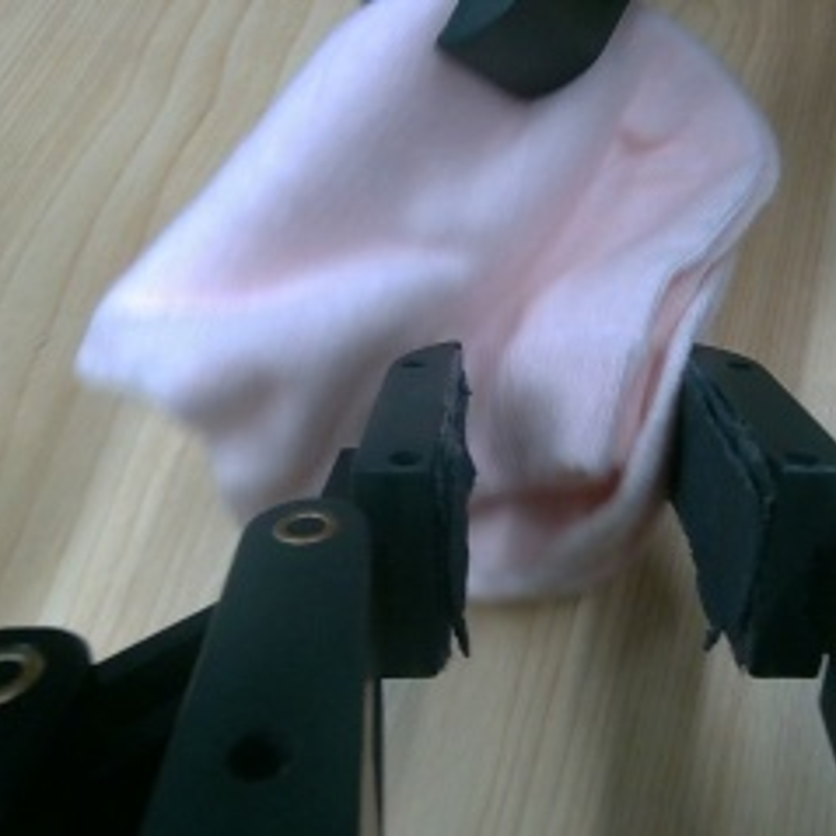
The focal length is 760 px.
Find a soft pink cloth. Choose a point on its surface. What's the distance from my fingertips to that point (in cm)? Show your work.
Where the fingertips would meet: at (582, 433), depth ≈ 11.2 cm
Soft pink cloth: at (428, 211), depth ≈ 9.4 cm
Ahead = object depth - fingertip depth = 9.4 - 11.2 = -1.8 cm
Right of the fingertips ≈ -2.1 cm
Down from the fingertips ≈ -2.8 cm
Total distance = √(ahead² + right² + down²) = √((-1.8)² + (-2.1)² + (-2.8)²) = 3.9 cm
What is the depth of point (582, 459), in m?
0.090
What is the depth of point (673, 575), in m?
0.117
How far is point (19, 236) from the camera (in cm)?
17.8
